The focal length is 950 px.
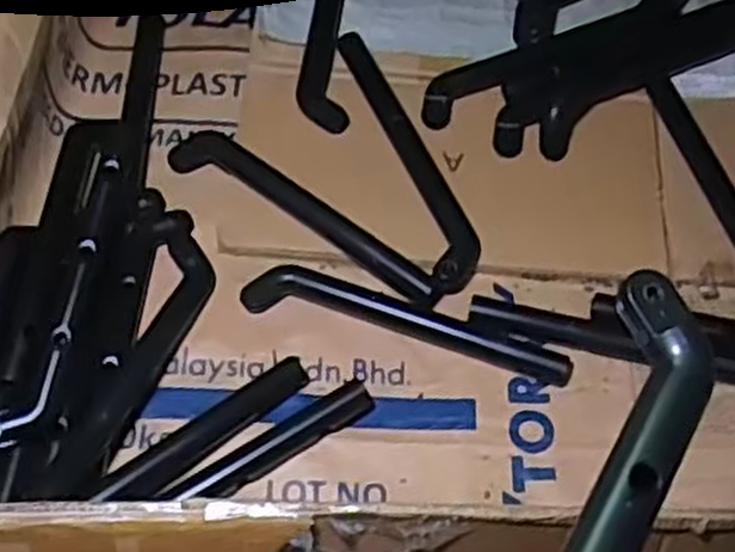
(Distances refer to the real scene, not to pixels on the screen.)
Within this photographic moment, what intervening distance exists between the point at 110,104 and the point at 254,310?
0.734ft

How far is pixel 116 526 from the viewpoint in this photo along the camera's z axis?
0.49m

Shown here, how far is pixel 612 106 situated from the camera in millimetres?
792

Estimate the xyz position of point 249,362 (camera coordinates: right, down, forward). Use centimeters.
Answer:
(-8.6, 6.3, 69.3)

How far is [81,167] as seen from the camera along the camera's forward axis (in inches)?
28.66

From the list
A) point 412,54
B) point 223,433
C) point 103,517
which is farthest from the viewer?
point 412,54

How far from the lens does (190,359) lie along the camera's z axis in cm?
68.8

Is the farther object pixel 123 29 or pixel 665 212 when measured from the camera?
pixel 123 29

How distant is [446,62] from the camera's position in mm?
802

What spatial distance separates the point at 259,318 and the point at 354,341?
7.3cm

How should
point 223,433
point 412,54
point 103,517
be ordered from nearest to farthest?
point 103,517 → point 223,433 → point 412,54

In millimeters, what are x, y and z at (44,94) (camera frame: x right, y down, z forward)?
(-252, -141, 747)

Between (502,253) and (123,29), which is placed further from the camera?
(123,29)

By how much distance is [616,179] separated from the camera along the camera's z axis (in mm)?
767

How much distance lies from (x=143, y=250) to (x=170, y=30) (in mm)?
231

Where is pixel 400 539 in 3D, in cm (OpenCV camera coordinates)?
(1.8, 14.3, 51.3)

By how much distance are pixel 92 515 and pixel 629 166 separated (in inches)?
19.69

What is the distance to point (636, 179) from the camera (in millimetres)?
766

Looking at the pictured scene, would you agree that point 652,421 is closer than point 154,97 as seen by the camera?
Yes

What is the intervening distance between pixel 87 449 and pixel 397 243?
0.27m

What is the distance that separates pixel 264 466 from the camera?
0.65 m

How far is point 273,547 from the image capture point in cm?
50.3

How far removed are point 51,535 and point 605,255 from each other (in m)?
0.45
